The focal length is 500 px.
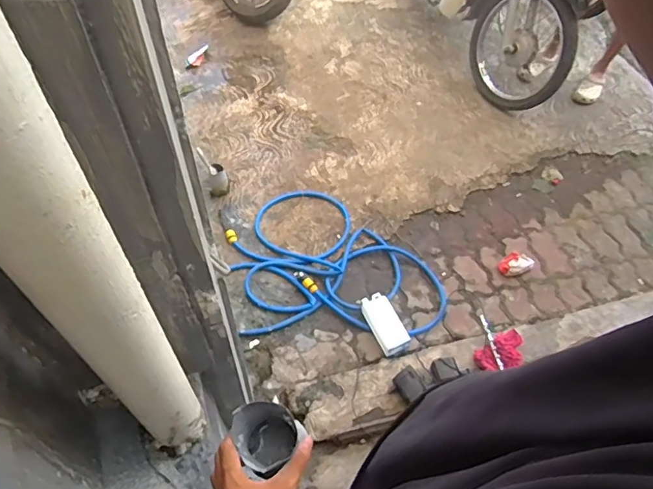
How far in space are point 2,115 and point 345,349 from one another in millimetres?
1536

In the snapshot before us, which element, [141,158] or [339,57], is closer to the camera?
[141,158]

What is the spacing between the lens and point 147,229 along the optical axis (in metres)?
0.49

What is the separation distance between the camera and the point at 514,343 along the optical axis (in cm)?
167.3

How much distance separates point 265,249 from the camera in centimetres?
191.1

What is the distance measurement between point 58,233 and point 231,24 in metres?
2.67

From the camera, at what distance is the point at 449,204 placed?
2.10 metres

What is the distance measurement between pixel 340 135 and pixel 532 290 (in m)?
1.06

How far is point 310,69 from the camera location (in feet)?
8.35

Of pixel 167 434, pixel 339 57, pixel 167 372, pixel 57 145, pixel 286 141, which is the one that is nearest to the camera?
pixel 57 145

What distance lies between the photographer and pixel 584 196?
215.6cm

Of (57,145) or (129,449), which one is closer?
(57,145)

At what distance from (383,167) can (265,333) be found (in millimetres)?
909

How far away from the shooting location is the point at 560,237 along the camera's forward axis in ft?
6.65

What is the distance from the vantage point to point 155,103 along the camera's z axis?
1.265 ft

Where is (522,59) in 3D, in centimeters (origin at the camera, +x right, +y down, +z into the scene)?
(92.3, -86.8, 240.6)

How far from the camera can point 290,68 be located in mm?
2558

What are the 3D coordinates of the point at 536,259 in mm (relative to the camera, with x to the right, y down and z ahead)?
(827, 58, 1986)

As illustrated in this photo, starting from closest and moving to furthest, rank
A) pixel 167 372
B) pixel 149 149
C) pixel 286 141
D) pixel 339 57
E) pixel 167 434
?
pixel 149 149, pixel 167 372, pixel 167 434, pixel 286 141, pixel 339 57

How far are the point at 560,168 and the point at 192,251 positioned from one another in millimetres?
2112

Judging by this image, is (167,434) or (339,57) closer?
(167,434)

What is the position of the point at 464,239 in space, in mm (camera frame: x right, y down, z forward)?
(556, -19, 2025)

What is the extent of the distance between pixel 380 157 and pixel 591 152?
0.98m
